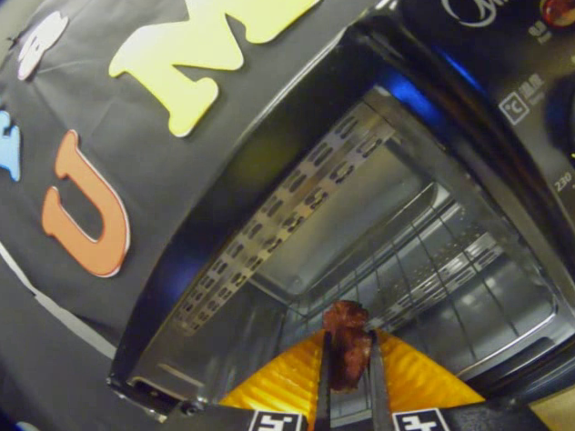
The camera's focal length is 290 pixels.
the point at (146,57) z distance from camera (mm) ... 428
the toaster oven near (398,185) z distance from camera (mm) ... 272
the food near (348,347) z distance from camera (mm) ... 115
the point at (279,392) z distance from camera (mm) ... 81
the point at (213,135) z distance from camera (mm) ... 446
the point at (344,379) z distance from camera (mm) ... 106
